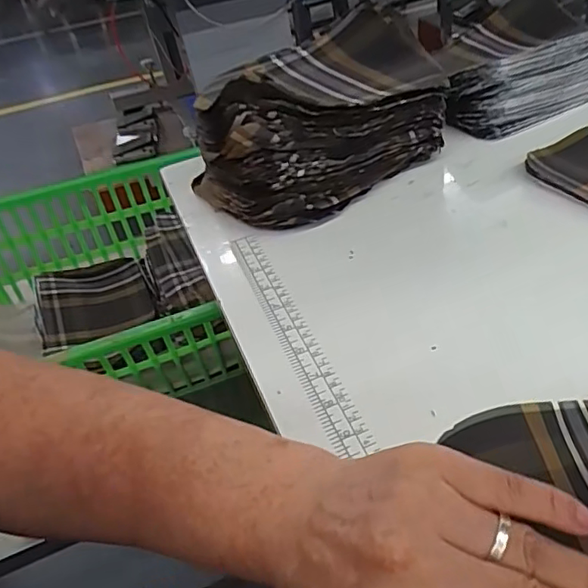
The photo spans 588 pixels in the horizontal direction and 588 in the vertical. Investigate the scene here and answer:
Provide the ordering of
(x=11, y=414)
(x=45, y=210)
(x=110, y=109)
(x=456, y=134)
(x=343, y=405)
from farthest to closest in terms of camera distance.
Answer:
(x=110, y=109)
(x=45, y=210)
(x=456, y=134)
(x=343, y=405)
(x=11, y=414)

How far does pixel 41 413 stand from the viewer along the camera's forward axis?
0.29 m

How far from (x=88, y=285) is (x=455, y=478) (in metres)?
0.72

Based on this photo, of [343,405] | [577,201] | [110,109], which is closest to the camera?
[343,405]

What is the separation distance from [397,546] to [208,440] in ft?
0.38

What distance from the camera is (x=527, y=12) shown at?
67.2 centimetres

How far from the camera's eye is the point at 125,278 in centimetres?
83.7

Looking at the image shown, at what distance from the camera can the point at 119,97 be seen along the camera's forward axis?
2638 mm

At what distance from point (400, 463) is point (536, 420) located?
0.09m

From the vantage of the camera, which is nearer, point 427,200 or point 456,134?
point 427,200

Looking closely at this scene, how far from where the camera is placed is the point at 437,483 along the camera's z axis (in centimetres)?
19.9

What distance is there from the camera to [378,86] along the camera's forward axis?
0.49 metres

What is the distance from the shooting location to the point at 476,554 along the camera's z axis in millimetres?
184

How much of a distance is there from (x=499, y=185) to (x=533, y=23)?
32.8 cm

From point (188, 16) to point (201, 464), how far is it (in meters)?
1.75

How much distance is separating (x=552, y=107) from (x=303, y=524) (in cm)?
52.5

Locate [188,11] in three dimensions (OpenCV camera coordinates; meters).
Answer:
(-0.296, -0.812, 1.710)

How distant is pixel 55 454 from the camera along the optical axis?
281mm

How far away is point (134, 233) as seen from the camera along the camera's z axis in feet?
3.02

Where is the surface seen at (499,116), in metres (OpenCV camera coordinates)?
(0.205, -0.177, 0.548)

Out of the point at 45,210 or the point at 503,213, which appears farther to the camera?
the point at 45,210

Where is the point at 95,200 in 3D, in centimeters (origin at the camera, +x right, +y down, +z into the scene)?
(-28.6, -13.6, 88.3)

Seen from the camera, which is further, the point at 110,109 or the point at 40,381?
the point at 110,109
